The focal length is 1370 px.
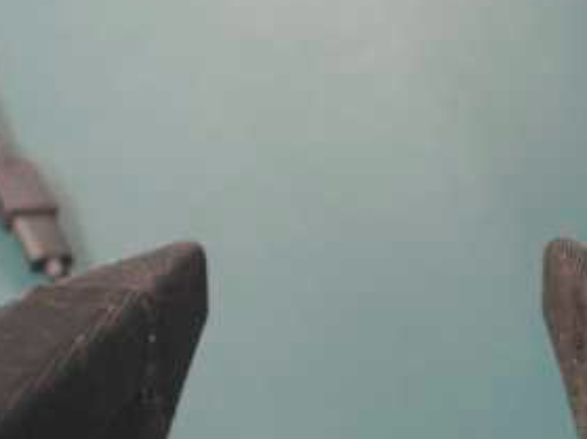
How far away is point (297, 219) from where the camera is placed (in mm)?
428

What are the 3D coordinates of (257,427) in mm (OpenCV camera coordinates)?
(-10, 57, 372)

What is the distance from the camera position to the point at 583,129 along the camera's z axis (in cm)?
44.8

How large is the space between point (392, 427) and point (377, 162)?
0.348ft

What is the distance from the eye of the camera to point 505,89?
1.525 feet

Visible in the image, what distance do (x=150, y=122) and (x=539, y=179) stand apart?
132 mm

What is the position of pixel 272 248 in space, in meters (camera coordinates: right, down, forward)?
(-0.006, 0.009, 0.420)

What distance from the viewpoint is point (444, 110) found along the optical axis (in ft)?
1.509

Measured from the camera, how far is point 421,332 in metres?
0.391

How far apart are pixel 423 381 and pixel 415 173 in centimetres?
8.5

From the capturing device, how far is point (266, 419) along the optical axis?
1.229ft

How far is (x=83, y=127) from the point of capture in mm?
468

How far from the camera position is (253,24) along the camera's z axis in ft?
1.643

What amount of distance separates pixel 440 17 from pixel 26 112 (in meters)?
0.150

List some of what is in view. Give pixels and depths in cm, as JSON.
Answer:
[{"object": "joint", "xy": [26, 211], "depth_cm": 43.3}]
